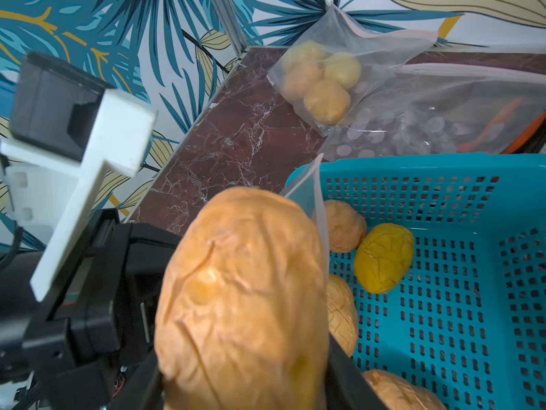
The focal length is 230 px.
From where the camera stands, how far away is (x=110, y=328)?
8.4 cm

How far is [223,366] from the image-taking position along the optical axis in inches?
2.33

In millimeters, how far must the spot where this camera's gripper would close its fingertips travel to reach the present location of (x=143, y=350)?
70

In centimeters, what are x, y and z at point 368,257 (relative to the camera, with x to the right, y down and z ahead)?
(11.4, 6.0, 29.8)

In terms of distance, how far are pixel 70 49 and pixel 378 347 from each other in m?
0.70

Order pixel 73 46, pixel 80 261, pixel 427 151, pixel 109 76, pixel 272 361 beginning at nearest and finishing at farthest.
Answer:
1. pixel 272 361
2. pixel 80 261
3. pixel 427 151
4. pixel 73 46
5. pixel 109 76

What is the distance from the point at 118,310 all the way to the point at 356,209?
0.31m

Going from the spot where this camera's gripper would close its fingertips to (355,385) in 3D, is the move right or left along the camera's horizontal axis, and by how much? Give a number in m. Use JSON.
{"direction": "right", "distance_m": 0.033}

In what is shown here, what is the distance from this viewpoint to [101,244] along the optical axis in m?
0.12

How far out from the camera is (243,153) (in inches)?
20.08

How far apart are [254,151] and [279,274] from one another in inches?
17.91

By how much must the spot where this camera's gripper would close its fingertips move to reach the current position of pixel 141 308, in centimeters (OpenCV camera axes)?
(-5.7, 0.0, 1.7)

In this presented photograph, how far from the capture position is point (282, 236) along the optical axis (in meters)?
0.07

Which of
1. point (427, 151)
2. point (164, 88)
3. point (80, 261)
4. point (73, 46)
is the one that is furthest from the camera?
point (164, 88)

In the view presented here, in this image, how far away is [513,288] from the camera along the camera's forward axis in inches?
10.67

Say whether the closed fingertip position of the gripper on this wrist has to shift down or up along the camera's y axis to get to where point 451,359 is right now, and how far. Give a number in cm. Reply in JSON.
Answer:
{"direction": "down", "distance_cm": 10.9}

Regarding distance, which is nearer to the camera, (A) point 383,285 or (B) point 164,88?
(A) point 383,285

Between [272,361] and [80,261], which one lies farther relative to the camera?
[80,261]

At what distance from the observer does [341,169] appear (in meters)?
0.30

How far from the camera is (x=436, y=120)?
1.286ft

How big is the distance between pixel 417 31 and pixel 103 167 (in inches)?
19.72

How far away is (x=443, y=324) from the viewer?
0.959ft

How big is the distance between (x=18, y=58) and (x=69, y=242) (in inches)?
20.36

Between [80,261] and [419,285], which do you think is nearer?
[80,261]

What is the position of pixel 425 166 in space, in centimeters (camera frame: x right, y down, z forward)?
(16.1, -3.9, 26.8)

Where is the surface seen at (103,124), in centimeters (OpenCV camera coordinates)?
(-6.5, -2.9, 8.1)

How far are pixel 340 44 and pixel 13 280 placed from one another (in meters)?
0.56
